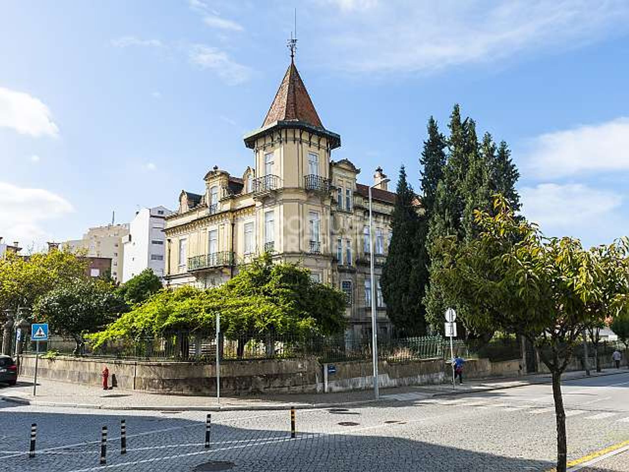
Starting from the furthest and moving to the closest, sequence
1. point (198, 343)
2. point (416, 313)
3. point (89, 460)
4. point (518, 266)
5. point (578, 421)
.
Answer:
point (416, 313) > point (198, 343) > point (578, 421) > point (89, 460) > point (518, 266)

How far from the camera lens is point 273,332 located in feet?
72.4

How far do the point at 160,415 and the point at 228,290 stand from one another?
33.5 feet

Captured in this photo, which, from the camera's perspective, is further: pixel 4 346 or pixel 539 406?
pixel 4 346

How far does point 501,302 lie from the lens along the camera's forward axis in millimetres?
7758

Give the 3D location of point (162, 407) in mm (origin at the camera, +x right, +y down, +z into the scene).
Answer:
(-5241, 5932, 18156)

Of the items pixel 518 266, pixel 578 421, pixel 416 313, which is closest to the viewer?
pixel 518 266

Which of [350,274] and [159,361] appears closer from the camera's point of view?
[159,361]

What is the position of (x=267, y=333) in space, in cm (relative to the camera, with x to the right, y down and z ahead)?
(-197, 409, 2197)

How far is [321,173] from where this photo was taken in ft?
118

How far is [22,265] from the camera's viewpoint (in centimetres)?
4328

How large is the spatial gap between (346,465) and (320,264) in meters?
25.6

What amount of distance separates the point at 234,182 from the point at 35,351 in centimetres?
1878

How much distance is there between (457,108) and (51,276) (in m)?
34.0

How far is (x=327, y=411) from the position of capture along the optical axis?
17.5 m

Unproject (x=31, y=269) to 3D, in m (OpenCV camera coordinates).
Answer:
(-22.95, 2.69, 42.53)

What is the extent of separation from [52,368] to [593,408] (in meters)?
26.0

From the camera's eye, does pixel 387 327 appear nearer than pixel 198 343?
No

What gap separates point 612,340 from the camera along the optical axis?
5684cm

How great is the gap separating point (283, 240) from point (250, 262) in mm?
2672

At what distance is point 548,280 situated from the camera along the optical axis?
743 cm

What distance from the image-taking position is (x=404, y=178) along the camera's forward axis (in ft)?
123

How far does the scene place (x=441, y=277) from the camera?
27.7 feet
